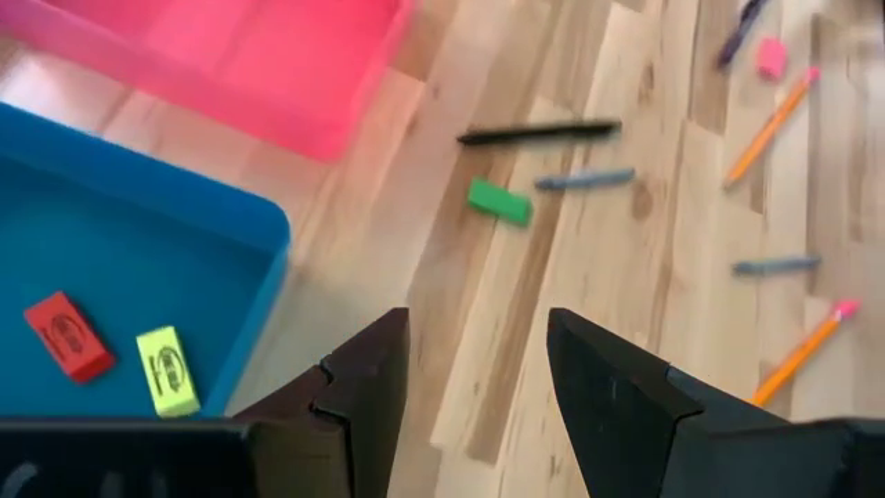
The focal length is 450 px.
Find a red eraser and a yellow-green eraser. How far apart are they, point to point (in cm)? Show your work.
Red eraser: pixel (67, 336), depth ≈ 24.3 cm
Yellow-green eraser: pixel (168, 372), depth ≈ 24.8 cm
Gap in the image plane ≈ 5.6 cm
Depth gap = 24.8 - 24.3 = 0.5 cm
Straight-line distance = √(gap in the image plane² + depth gap²) = √(5.6² + 0.5²) = 5.6 cm
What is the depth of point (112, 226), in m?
0.273
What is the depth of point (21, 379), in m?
0.240
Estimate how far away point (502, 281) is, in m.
0.317
